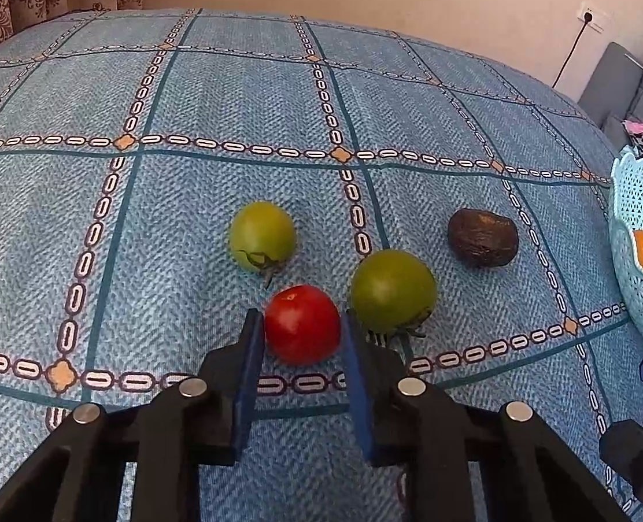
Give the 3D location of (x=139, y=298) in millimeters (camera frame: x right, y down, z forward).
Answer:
(-72, 16, 128)

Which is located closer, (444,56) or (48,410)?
(48,410)

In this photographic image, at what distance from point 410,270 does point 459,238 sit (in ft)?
0.18

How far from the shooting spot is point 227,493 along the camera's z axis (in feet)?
0.32

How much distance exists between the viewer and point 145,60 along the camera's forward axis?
8.68 inches

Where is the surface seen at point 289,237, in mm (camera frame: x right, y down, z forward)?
(-13, -10, 143)

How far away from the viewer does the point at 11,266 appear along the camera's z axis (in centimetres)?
11.4

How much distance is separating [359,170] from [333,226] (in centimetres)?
4.9

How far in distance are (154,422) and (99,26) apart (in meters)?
0.40

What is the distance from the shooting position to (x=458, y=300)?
16.8 centimetres

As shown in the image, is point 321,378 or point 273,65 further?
point 273,65

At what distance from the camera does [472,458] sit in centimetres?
7.0

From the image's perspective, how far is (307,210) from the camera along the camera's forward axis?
0.580ft

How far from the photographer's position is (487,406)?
0.14m

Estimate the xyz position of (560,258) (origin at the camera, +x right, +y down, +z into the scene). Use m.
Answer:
(0.164, 0.002, 0.205)

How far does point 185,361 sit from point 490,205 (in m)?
0.20

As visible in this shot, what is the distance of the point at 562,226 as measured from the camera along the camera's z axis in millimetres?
227

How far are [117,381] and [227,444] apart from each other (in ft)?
0.21

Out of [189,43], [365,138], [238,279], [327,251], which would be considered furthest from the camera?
[189,43]

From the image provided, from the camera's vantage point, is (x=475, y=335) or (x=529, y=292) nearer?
(x=475, y=335)

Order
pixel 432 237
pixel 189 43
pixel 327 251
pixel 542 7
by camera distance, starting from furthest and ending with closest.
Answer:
pixel 542 7
pixel 189 43
pixel 432 237
pixel 327 251

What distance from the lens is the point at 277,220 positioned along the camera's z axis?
0.461 ft
